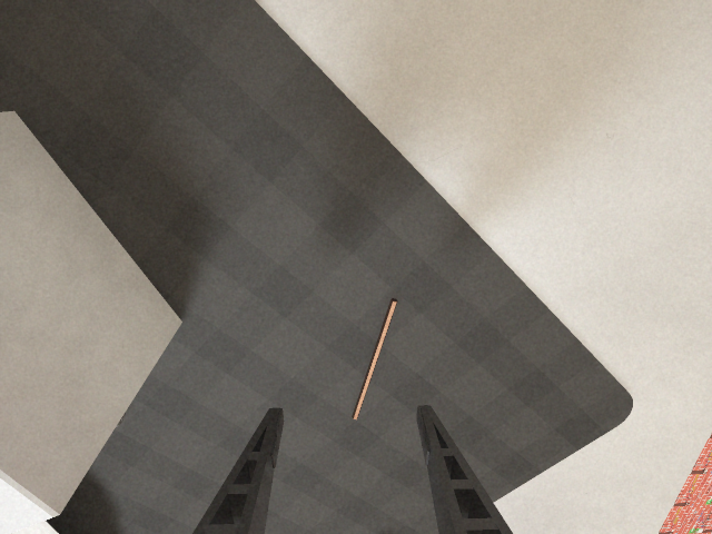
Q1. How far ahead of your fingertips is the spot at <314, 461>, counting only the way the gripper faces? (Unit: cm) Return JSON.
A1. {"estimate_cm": 5.7}

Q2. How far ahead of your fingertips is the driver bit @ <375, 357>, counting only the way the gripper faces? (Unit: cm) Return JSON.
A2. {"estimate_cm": 5.5}

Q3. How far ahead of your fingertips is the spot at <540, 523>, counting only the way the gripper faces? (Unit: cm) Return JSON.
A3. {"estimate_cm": 6.2}

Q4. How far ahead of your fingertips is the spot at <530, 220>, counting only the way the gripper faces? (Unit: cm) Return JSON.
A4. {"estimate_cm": 6.0}

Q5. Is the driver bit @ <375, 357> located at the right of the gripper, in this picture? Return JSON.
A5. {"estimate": true}

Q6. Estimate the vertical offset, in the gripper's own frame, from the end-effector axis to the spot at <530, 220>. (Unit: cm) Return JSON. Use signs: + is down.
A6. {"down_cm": -4.3}

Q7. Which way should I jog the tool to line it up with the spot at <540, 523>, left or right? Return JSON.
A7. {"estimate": "right"}

